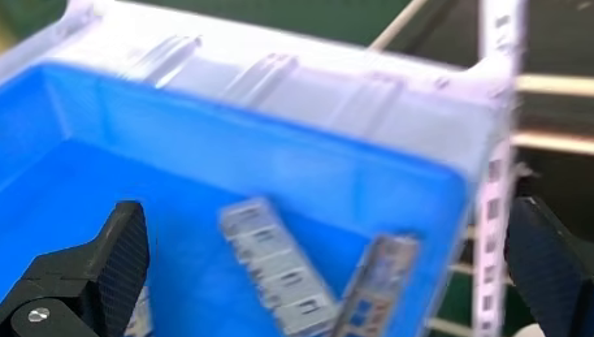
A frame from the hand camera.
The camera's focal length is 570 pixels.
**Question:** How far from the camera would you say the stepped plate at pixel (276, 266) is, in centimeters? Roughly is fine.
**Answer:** ~36 centimeters

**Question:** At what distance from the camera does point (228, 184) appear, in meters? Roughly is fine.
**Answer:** ~0.44 meters

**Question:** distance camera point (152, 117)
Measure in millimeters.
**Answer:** ~439 millimeters

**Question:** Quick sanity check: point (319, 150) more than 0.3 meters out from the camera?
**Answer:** Yep

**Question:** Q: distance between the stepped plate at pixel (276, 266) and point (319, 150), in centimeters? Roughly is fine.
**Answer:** ~8 centimeters

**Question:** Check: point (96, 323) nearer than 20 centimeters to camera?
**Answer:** Yep

